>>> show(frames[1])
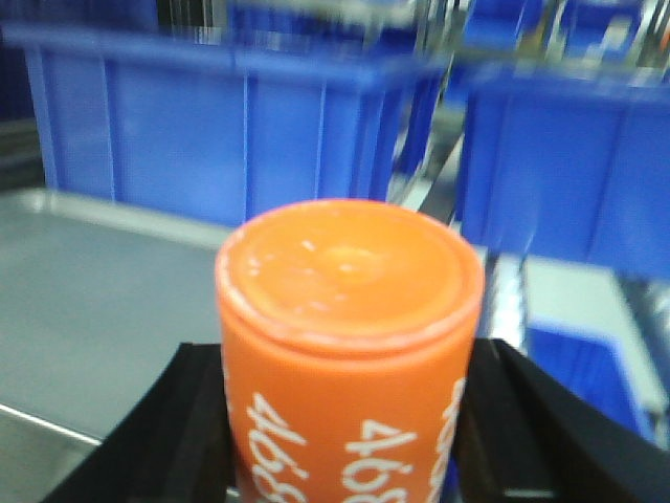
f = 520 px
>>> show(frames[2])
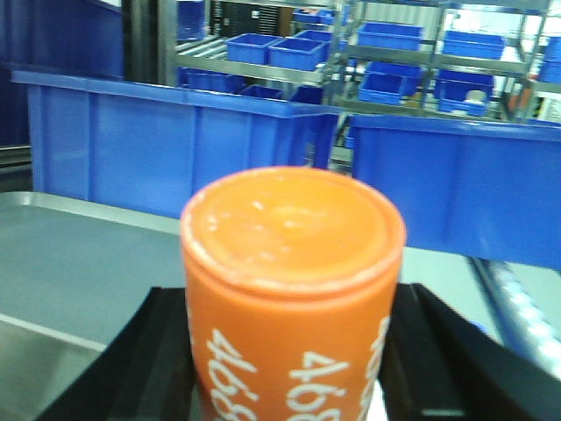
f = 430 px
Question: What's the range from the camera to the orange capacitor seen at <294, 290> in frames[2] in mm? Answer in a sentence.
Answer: The estimated depth of the orange capacitor seen at <294, 290> in frames[2] from the camera is 71 mm.

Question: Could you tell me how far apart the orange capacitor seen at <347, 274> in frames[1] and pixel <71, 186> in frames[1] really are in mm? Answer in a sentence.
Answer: From the orange capacitor seen at <347, 274> in frames[1] to pixel <71, 186> in frames[1] it is 493 mm.

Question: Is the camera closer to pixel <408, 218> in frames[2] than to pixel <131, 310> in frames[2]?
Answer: no

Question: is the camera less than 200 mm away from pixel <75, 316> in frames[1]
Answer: no

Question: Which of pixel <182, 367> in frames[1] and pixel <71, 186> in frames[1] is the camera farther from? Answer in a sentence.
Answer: Of pixel <182, 367> in frames[1] and pixel <71, 186> in frames[1], the one farther from the camera is pixel <71, 186> in frames[1].

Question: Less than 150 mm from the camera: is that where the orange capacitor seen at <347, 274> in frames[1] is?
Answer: yes

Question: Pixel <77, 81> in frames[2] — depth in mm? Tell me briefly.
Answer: Pixel <77, 81> in frames[2] sits 494 mm from the camera.

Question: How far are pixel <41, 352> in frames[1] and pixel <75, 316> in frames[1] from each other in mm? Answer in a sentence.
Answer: The segment joining pixel <41, 352> in frames[1] and pixel <75, 316> in frames[1] has a length of 39 mm.

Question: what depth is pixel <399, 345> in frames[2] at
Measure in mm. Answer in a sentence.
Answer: Pixel <399, 345> in frames[2] lies at roughly 89 mm from the camera.

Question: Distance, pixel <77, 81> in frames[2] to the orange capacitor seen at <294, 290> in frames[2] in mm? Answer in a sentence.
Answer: The segment joining pixel <77, 81> in frames[2] and the orange capacitor seen at <294, 290> in frames[2] has a length of 504 mm.

